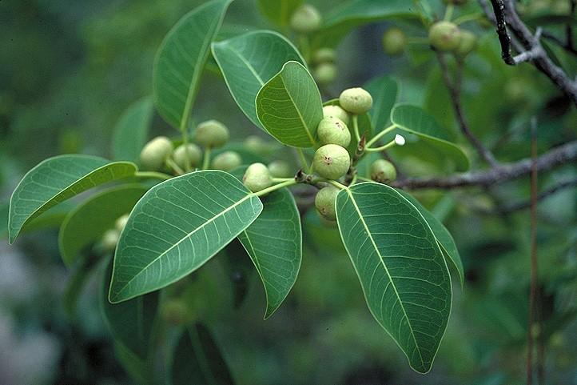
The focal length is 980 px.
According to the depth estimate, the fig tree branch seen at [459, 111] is 17 in from the camera.
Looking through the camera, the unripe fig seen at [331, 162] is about 12 in away.
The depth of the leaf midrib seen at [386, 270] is 12 in.
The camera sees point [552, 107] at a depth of 19 in.
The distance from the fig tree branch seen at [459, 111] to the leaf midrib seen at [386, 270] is 5 in.
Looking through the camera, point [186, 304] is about 18 in away.
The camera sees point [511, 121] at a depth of 21 in.
